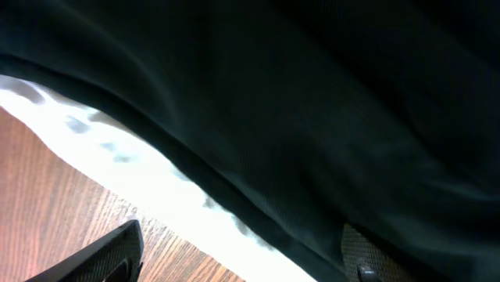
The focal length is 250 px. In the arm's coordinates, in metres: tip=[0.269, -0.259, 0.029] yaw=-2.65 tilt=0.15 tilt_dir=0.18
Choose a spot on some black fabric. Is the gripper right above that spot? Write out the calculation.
Black fabric: at (315, 104)
Spot straight below the gripper: (255, 193)
Error right in the image ≈ 0.023 m
Error up in the image ≈ 0.045 m
Image right, in the arm's axes = (cos(yaw), sin(yaw)) = (cos(-2.65), sin(-2.65)) = (-0.882, -0.472)
Image up, in the arm's axes = (-sin(yaw), cos(yaw)) = (0.472, -0.882)
Move = error right × image right + error up × image up = 0.023 × (-0.882, -0.472) + 0.045 × (0.472, -0.882) = (0.001, -0.051) m
Target = tip + move = (0.269, -0.259) + (0.001, -0.051) = (0.270, -0.310) m
Distance to move = √(0.001² + (-0.051)²) = 0.051 m
Lined up (within 0.02 m)? 0.051 ≥ 0.02, so no
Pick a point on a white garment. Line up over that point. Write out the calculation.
White garment: at (87, 138)
Spot straight below the gripper: (255, 193)
Error right in the image ≈ -0.089 m
Error up in the image ≈ 0.020 m
Image right, in the arm's axes = (cos(yaw), sin(yaw)) = (cos(-2.65), sin(-2.65)) = (-0.882, -0.472)
Image up, in the arm's axes = (-sin(yaw), cos(yaw)) = (0.472, -0.882)
Move = error right × image right + error up × image up = -0.089 × (-0.882, -0.472) + 0.020 × (0.472, -0.882) = (0.088, 0.024) m
Target = tip + move = (0.269, -0.259) + (0.088, 0.024) = (0.357, -0.235) m
Distance to move = √(0.088² + 0.024²) = 0.091 m
Lined up to begin with (within 0.02 m)? 0.091 ≥ 0.02, so no
